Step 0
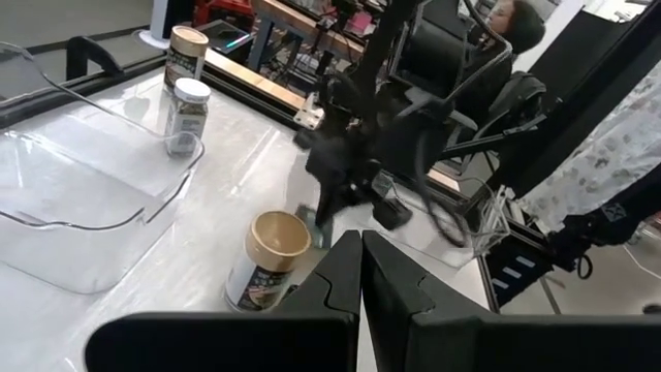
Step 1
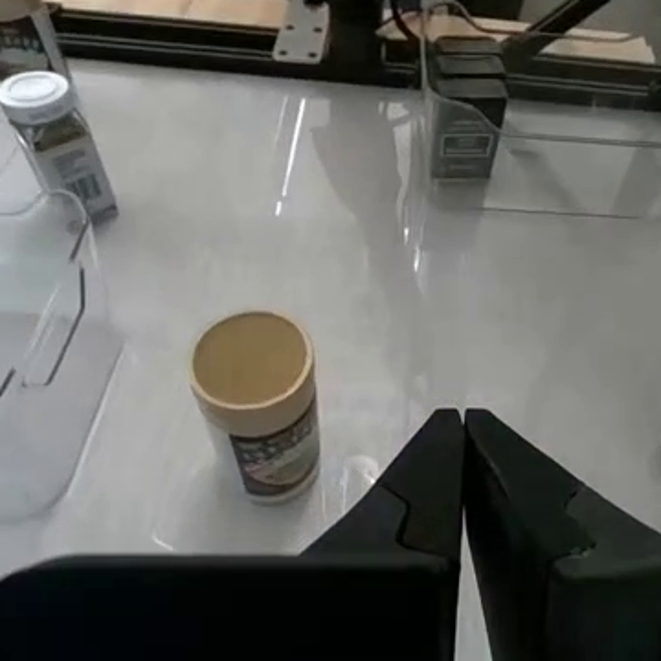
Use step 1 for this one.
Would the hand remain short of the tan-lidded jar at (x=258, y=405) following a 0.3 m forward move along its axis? No
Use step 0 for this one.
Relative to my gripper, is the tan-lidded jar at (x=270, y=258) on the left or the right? left
